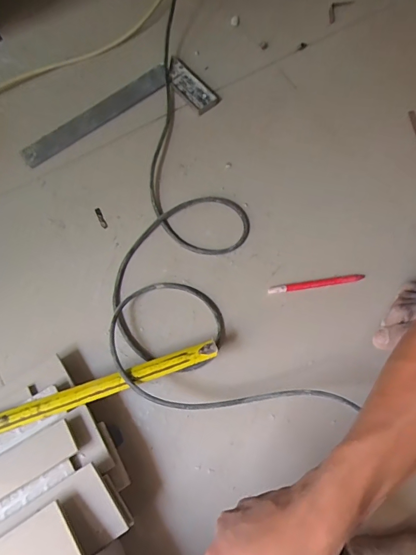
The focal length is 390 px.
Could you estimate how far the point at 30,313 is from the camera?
1.727 feet

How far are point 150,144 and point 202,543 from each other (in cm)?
53.7

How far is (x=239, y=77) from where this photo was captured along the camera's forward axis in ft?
2.141

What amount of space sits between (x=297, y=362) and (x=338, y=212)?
241 mm

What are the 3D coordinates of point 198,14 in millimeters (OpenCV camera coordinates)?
(-16, -468, 692)

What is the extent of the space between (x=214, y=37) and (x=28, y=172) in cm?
39.5

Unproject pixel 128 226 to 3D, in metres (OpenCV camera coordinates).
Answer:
(-0.115, -0.074, 0.567)

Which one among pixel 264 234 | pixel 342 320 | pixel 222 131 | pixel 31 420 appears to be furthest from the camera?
pixel 222 131

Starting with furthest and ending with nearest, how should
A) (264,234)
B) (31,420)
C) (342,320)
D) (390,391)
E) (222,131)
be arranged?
1. (222,131)
2. (264,234)
3. (342,320)
4. (31,420)
5. (390,391)

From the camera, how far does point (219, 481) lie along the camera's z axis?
17.99 inches

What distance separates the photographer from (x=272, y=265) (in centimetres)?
54.4

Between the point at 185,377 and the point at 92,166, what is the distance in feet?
1.136

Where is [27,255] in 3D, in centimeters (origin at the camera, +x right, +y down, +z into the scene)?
(-25.5, -3.1, 55.0)

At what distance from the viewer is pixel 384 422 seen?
0.273 meters

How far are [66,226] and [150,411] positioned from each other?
0.289 m

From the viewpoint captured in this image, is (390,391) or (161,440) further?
(161,440)

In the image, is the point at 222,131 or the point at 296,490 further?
the point at 222,131

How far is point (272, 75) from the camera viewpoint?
657 millimetres

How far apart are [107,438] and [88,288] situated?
19.9 centimetres

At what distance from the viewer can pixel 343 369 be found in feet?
1.619

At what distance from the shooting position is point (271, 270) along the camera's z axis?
54.2cm

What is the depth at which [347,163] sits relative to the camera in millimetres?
620

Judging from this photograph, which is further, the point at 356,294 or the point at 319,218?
the point at 319,218
